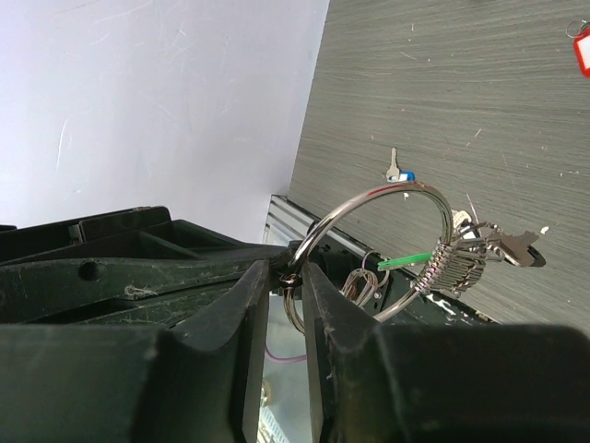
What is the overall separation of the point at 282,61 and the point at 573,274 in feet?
2.084

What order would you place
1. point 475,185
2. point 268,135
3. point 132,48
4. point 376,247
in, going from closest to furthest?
point 475,185
point 376,247
point 132,48
point 268,135

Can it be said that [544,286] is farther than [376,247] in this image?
No

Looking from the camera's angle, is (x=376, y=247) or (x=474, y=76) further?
(x=376, y=247)

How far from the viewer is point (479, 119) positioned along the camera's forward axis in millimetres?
432

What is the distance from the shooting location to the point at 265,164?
0.821m

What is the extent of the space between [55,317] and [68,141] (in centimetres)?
60.0

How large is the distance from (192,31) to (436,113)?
462mm

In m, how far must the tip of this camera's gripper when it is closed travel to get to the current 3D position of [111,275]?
0.070

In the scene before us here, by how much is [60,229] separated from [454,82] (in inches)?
18.52

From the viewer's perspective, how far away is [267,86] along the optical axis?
758 millimetres

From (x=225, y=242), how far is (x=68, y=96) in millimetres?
586

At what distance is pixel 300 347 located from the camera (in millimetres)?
732

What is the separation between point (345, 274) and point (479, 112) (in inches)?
11.74

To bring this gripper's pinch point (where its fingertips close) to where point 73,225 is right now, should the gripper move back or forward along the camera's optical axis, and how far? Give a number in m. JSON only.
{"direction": "forward", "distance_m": 0.033}

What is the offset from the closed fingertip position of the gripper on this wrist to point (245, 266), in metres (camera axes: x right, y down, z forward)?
(-0.016, -0.001, 0.003)

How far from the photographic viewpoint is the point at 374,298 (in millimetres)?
554

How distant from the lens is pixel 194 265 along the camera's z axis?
0.151 m

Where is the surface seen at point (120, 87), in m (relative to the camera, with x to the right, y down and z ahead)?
(-0.301, -0.245, 0.636)

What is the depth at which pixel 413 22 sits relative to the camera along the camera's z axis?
522 millimetres

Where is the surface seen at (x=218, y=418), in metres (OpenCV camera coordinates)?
(-0.012, 0.031, 0.058)

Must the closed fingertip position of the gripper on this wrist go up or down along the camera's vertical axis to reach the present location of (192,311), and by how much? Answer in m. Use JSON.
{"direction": "down", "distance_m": 0.018}

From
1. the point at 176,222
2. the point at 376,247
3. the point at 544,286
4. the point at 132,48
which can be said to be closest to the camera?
the point at 176,222

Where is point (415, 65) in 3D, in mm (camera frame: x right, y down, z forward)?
(180, -230, 517)

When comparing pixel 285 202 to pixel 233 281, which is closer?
pixel 233 281

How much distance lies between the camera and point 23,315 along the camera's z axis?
0.136 metres

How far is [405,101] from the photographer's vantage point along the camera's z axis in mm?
532
